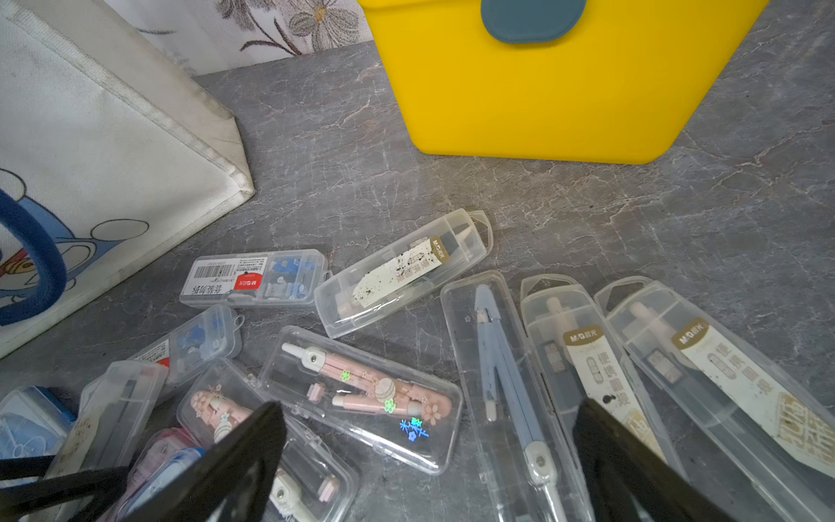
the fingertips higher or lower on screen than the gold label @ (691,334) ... lower
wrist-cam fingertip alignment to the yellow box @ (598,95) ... right by 10.5 cm, then up by 8.9 cm
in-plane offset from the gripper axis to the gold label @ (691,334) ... right by 14.5 cm, then down by 2.1 cm
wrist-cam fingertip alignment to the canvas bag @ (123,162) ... left by 23.5 cm, then up by 4.6 cm
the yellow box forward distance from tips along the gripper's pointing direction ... 13.8 cm
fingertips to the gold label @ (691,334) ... 16.0 cm
